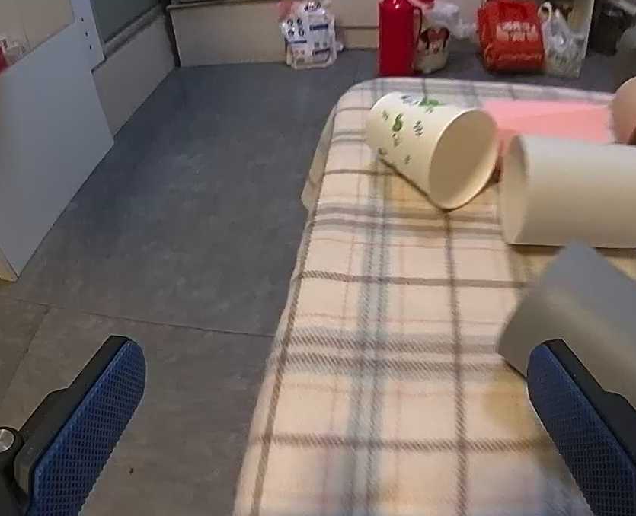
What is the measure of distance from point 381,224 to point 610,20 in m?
2.06

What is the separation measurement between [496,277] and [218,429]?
2.026ft

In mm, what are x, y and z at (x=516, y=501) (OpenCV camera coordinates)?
(90, 115, 183)

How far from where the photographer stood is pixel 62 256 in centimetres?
106.2

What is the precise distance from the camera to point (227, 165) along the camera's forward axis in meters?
1.28

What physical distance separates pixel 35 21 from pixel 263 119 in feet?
2.53

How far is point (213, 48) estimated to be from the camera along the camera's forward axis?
1.75 m

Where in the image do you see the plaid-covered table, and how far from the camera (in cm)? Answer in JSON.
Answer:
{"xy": [391, 450], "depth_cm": 20.9}

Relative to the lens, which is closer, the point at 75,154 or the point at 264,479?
the point at 264,479

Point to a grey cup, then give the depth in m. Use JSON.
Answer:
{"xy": [619, 336], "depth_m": 0.166}

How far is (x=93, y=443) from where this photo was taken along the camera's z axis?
0.271ft

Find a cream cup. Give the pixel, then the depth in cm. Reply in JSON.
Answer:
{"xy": [581, 202], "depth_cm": 24.4}

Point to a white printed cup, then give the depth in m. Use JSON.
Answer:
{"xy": [429, 149], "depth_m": 0.282}

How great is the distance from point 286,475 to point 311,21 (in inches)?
65.83

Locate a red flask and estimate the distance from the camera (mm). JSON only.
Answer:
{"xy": [394, 31], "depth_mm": 1389}

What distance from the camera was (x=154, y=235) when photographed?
3.603 ft

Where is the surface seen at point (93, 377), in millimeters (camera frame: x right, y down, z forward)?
(-46, 26, 87)

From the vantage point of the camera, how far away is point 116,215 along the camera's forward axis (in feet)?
3.80

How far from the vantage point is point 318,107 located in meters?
1.46

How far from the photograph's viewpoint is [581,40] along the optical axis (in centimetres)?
159.6

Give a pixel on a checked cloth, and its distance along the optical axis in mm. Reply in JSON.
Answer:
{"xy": [428, 373], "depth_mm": 237}

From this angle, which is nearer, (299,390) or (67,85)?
(299,390)

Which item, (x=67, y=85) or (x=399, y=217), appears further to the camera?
(x=67, y=85)
